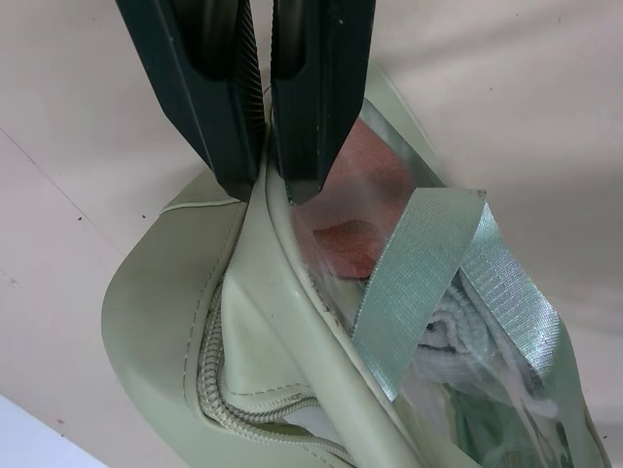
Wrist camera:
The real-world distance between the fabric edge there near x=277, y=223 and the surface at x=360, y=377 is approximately three centimetres.
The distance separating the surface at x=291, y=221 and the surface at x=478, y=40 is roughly fourteen centimetres.
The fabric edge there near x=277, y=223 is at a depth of eight centimetres.
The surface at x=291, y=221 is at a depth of eight centimetres.
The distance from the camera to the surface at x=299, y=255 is eight centimetres.
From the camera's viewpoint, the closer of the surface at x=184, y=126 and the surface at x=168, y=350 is the surface at x=184, y=126.
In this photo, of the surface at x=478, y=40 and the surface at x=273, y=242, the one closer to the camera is the surface at x=273, y=242.
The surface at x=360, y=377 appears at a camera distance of seven centimetres.
